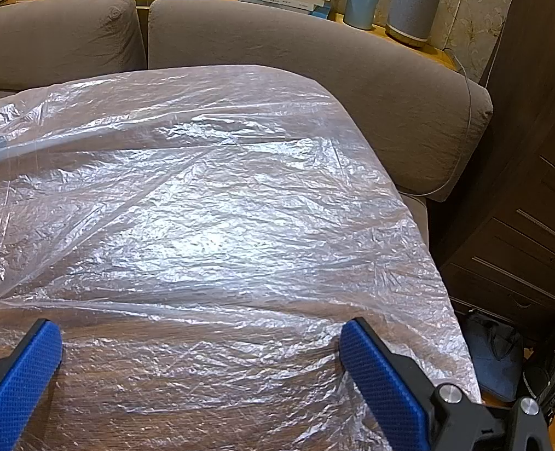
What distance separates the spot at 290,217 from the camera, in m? 0.137 meters
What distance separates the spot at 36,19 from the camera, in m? 0.734 meters
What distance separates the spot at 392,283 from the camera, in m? 0.122 meters
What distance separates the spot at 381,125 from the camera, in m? 0.790 meters
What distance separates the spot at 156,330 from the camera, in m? 0.103 meters
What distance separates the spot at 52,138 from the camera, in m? 0.149 meters
